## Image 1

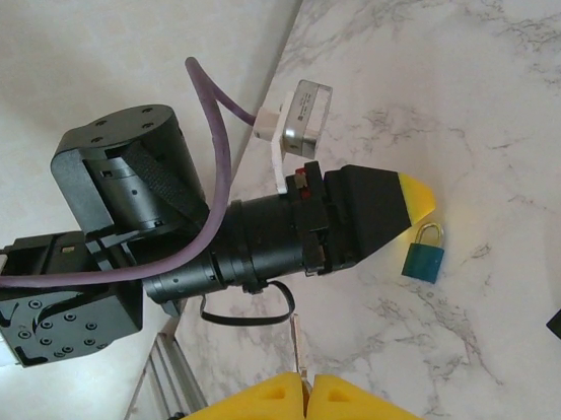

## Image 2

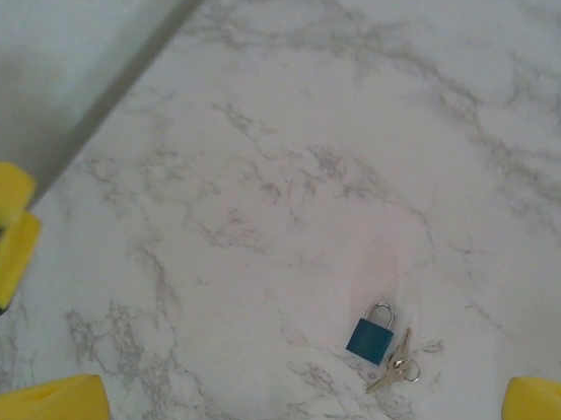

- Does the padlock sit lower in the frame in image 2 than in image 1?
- Yes
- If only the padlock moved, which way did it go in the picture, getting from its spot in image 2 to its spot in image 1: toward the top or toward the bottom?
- Toward the top
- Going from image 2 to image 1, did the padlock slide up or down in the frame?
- Up
